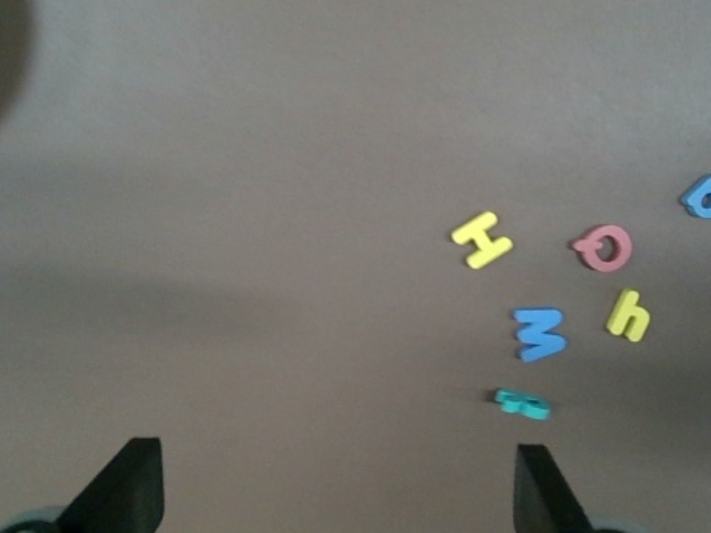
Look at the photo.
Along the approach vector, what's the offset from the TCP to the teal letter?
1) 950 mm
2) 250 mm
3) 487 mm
2) 250 mm

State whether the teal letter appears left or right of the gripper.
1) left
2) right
2) right

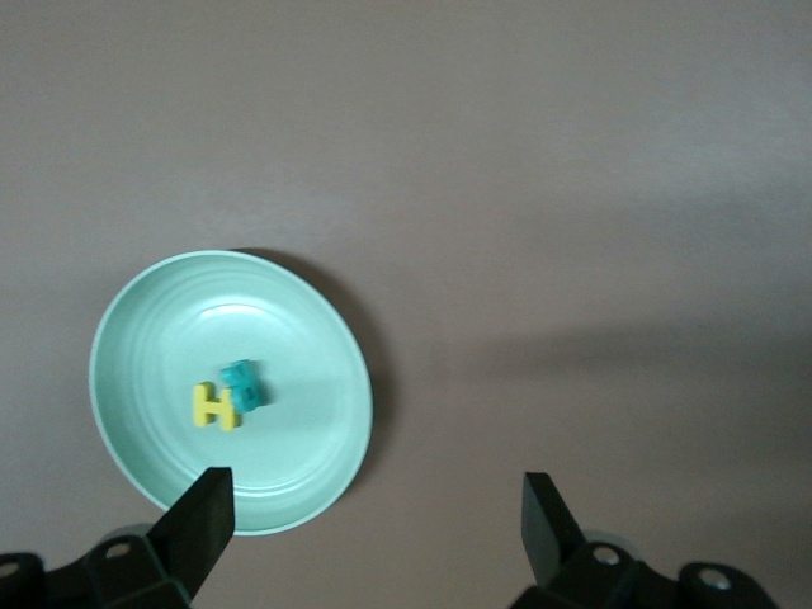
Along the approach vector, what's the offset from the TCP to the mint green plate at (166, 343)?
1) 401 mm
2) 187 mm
2) 187 mm

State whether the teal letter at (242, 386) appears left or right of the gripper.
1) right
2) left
2) left

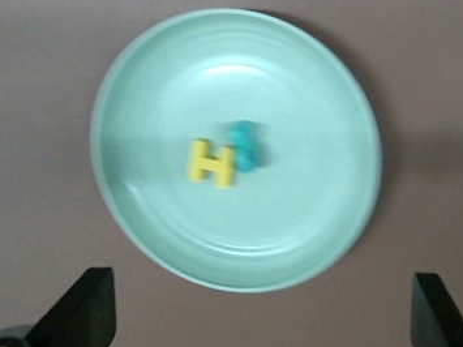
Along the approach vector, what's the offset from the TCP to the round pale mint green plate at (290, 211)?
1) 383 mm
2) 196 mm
2) 196 mm

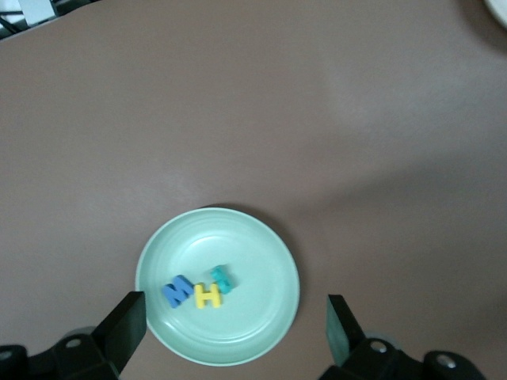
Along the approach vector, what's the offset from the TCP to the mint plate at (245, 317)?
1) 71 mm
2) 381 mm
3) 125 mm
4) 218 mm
4) 218 mm

